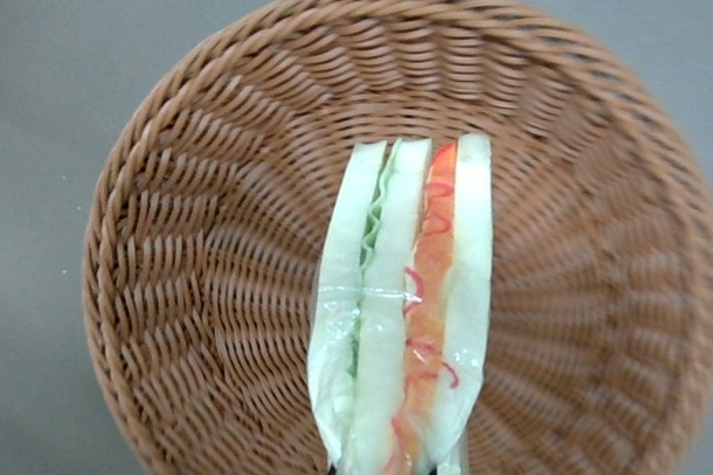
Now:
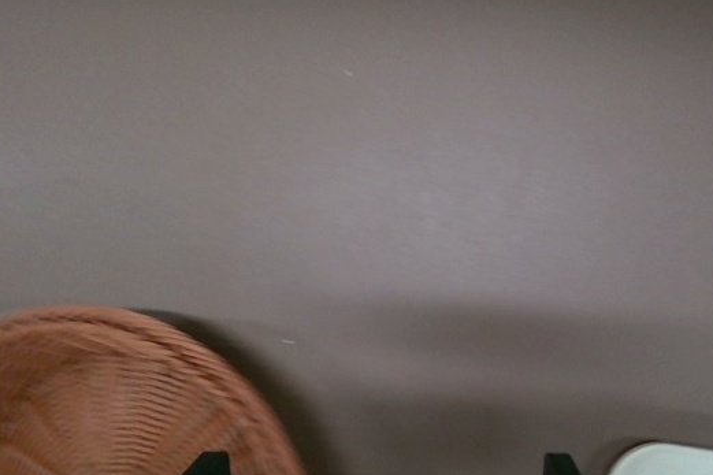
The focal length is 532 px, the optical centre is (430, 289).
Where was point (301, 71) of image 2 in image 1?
out of view
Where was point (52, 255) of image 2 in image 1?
out of view
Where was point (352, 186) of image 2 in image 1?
out of view
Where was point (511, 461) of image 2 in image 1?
out of view
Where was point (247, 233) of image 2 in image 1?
[705, 10]
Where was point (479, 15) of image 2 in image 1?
out of view
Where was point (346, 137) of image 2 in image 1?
out of view
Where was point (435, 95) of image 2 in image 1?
out of view
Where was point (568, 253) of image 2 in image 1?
out of view
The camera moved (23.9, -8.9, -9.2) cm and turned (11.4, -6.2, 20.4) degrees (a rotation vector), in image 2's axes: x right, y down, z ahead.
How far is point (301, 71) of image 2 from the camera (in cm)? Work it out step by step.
Same point in image 1: out of view, so can't triangulate
Depth by eye ≈ 35.1 cm
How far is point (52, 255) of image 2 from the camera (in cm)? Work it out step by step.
Same point in image 1: out of view, so can't triangulate
Depth by eye ≈ 37.4 cm
